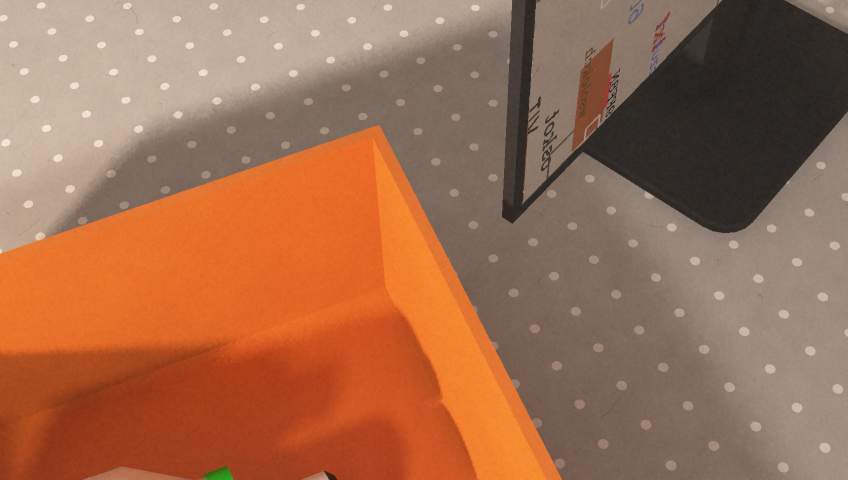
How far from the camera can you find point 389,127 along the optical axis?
1.006 metres

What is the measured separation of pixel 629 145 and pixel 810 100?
14.5 cm

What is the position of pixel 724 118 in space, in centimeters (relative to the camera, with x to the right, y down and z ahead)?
(22.4, -9.1, 99.1)

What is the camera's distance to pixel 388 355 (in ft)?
2.929

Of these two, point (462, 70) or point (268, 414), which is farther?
point (462, 70)

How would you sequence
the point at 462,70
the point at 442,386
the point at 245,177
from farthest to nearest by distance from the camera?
the point at 462,70
the point at 442,386
the point at 245,177

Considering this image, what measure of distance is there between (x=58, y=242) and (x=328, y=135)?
0.980 feet

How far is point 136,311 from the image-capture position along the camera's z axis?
2.717 feet

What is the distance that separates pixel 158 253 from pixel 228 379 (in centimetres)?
13.0

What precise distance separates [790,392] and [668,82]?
259 millimetres

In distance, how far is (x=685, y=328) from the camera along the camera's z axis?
0.903m

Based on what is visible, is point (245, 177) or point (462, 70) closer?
point (245, 177)

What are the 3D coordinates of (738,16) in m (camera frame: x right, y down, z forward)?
(0.229, -0.162, 0.966)

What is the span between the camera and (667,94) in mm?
1005

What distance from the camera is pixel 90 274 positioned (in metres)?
0.780

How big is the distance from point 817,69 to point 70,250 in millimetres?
581

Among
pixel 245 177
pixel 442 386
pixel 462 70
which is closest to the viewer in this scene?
pixel 245 177

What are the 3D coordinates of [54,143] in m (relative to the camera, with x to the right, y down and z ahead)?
(-0.279, -0.073, 1.004)

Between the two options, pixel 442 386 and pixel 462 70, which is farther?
pixel 462 70

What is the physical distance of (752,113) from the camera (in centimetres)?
99.3

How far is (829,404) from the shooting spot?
2.851 ft

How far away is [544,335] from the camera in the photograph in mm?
902

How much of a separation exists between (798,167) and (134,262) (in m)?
0.485
